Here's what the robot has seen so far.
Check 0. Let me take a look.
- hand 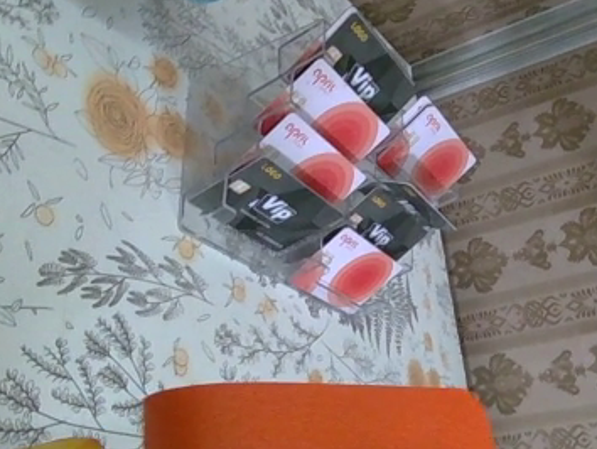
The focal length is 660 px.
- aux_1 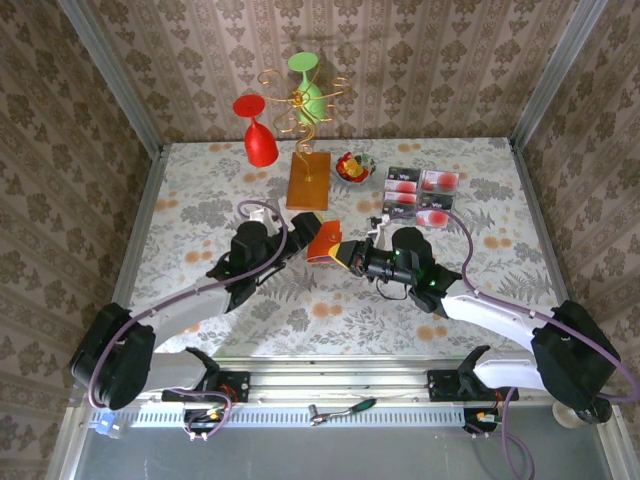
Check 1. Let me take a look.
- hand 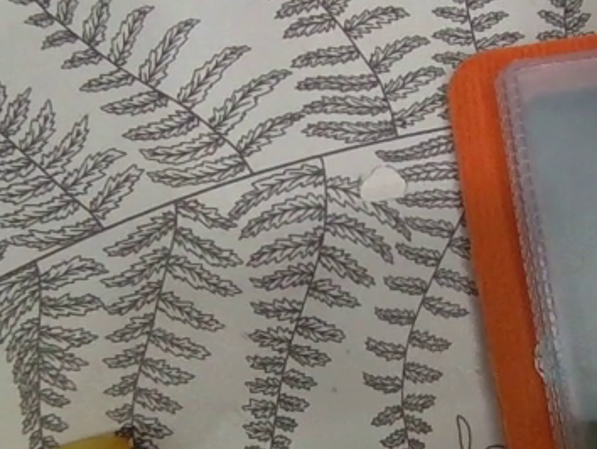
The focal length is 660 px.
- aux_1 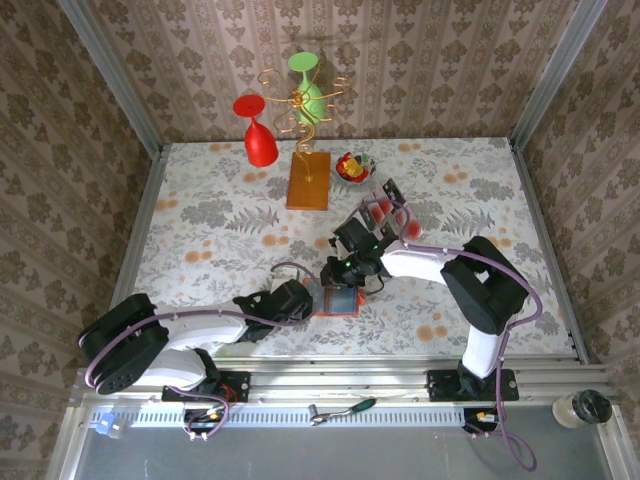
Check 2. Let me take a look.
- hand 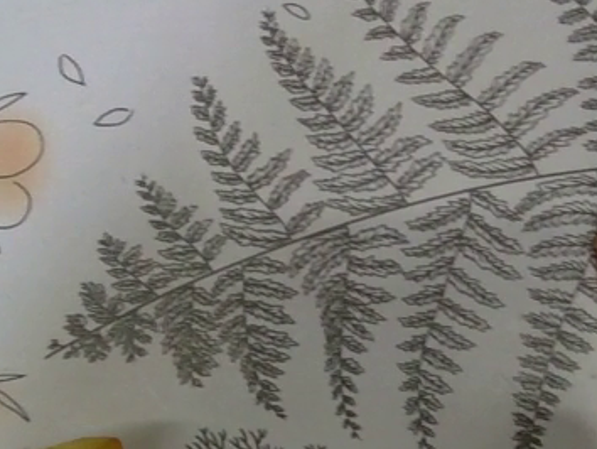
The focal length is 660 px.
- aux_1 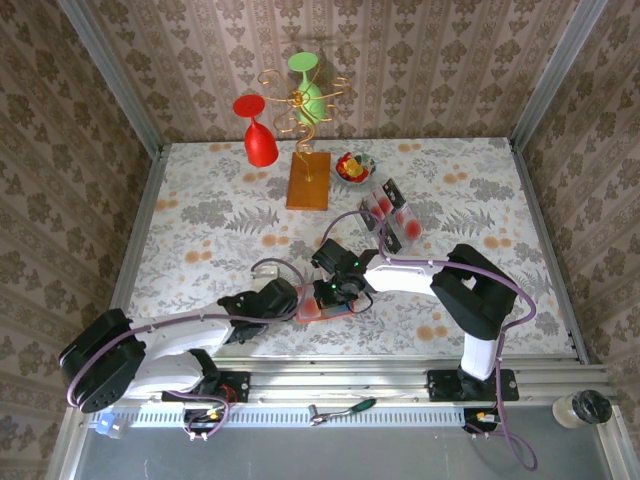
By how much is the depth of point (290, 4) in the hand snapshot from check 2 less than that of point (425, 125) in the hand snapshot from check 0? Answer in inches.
12.8 in.
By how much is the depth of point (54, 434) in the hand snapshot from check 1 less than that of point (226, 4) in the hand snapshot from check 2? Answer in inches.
1.0 in.
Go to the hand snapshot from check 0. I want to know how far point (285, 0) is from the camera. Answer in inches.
Roughly 22.1 in.
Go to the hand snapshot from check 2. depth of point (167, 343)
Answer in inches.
Roughly 4.5 in.
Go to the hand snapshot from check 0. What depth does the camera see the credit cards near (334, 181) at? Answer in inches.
Roughly 16.2 in.
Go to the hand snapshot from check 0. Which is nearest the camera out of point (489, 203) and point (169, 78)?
Point (169, 78).
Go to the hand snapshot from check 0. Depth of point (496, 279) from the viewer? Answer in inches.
Roughly 29.8 in.
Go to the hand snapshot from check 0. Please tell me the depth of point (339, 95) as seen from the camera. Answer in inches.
Roughly 15.0 in.
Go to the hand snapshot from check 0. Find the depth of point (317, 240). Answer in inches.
Roughly 17.1 in.
